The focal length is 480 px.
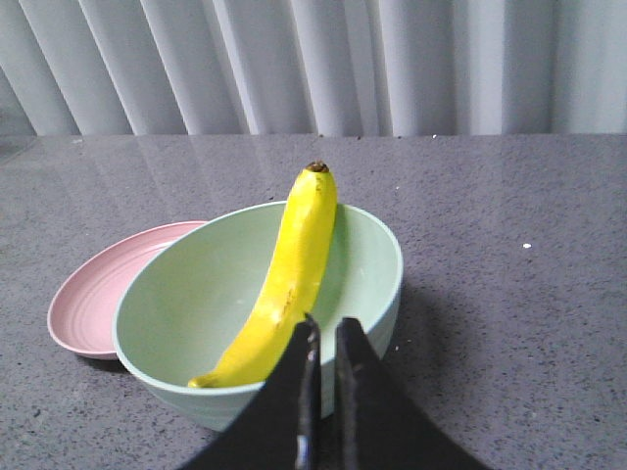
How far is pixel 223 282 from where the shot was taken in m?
0.409

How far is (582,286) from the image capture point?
0.391 metres

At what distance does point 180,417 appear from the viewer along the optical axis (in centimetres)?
35.9

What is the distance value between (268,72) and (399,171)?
0.281 m

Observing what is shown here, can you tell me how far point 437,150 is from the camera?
652 millimetres

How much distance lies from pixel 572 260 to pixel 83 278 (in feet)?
1.581

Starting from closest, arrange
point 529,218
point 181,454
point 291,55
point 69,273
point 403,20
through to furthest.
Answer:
point 181,454
point 529,218
point 69,273
point 403,20
point 291,55

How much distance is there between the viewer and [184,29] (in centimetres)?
76.5

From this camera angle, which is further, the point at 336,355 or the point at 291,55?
the point at 291,55

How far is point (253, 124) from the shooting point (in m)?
0.821

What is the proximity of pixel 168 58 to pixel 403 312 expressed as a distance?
2.047 ft

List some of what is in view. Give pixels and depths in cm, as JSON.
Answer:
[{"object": "bowl", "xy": [177, 313], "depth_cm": 37.5}, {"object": "plate", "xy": [99, 295], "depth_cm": 50.9}]

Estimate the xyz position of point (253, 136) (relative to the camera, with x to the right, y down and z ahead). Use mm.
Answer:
(-112, -154, 839)

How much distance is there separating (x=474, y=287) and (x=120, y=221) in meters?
0.477

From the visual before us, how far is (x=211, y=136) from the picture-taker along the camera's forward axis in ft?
2.880

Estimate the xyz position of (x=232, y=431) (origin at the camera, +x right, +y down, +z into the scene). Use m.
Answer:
(-0.013, 0.031, 0.072)

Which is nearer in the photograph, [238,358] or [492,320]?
[238,358]

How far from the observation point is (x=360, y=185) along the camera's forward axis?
612 mm
